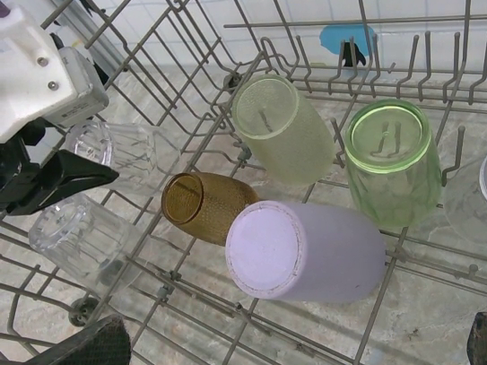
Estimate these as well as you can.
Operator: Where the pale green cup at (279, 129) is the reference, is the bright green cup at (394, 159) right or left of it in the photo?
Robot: Right.
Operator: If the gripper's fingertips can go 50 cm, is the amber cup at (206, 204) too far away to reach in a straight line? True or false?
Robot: False.
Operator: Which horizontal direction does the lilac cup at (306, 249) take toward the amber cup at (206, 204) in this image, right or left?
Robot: Left.
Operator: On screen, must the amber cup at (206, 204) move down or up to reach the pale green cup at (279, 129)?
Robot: Up.
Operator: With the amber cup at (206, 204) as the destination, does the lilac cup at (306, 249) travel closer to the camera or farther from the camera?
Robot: Farther.
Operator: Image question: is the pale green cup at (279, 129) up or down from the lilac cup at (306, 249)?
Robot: Up.
